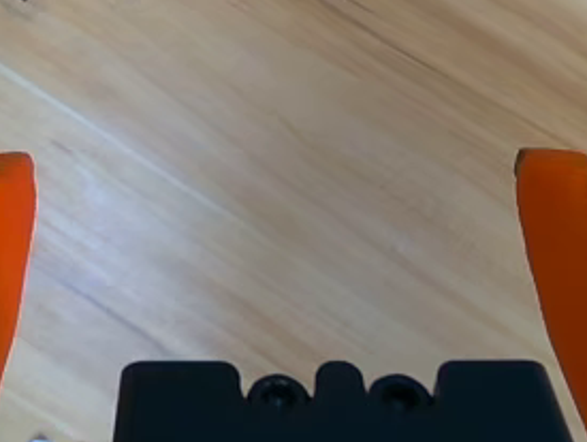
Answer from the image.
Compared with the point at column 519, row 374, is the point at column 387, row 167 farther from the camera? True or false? True
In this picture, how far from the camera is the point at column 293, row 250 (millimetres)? About 353 mm
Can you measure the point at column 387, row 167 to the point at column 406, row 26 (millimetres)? About 60 mm
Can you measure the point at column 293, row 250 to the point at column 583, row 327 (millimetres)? About 233 mm
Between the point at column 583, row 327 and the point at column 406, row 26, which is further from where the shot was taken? The point at column 406, row 26
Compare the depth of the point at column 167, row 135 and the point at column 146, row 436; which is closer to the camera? The point at column 146, row 436
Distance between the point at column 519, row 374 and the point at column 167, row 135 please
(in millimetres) About 274 mm
